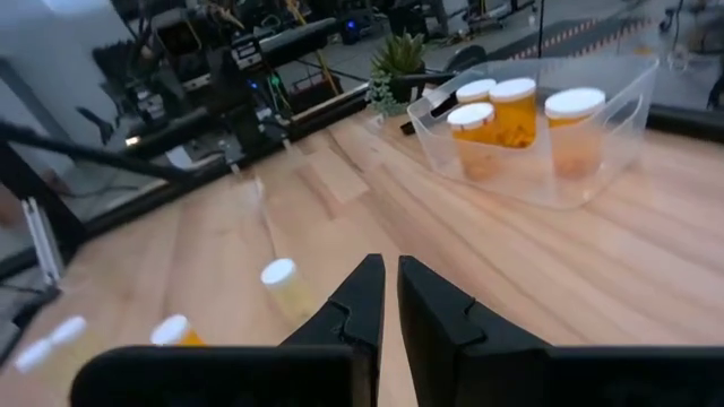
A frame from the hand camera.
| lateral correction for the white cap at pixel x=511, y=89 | Right. |
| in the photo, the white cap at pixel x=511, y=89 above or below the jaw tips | Above. |
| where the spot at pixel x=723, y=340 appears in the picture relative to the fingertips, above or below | Below. |
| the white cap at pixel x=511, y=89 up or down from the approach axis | Up. |
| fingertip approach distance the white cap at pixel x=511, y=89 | 0.310 m. |
